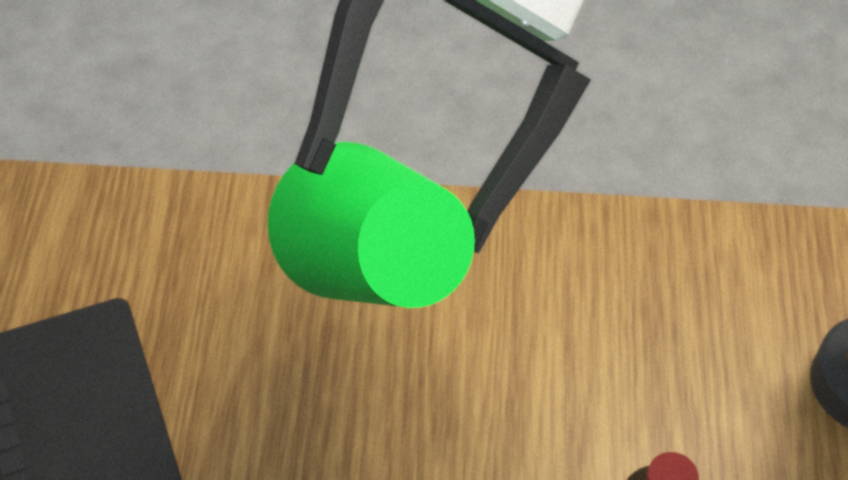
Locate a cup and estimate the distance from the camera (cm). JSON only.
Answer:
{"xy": [369, 231], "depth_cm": 62.0}

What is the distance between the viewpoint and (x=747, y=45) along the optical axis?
8.108ft

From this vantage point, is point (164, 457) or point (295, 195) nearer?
point (295, 195)

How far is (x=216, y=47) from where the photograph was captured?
2452mm

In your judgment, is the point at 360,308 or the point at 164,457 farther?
the point at 360,308

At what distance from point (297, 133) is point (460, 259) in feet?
5.662

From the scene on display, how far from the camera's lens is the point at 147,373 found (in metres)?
0.973

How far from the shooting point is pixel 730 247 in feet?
3.470

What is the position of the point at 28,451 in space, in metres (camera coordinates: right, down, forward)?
(-0.275, 0.147, 0.937)

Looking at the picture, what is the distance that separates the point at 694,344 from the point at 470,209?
0.368 m

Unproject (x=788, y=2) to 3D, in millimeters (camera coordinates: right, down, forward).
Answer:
(687, -448, 2536)

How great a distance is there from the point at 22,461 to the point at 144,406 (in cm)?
9.0

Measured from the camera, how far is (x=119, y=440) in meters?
0.942

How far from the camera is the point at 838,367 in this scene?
957 mm

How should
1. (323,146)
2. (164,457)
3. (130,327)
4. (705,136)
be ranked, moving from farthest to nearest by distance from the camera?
(705,136) → (130,327) → (164,457) → (323,146)

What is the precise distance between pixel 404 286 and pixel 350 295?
0.042m

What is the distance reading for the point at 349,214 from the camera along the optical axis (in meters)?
0.631

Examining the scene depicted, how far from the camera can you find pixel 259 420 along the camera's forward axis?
96.6 cm
